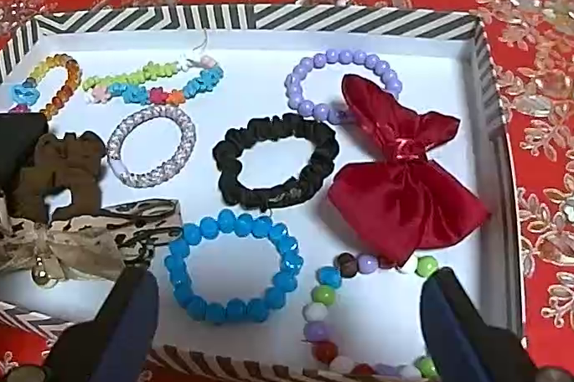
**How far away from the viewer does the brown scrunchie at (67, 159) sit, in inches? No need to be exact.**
11 in

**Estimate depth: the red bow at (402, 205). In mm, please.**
218 mm

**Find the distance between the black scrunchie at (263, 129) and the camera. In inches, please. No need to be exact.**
11 in

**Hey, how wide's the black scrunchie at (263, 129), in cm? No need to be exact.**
6 cm

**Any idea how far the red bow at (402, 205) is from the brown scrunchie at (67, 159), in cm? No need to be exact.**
18 cm

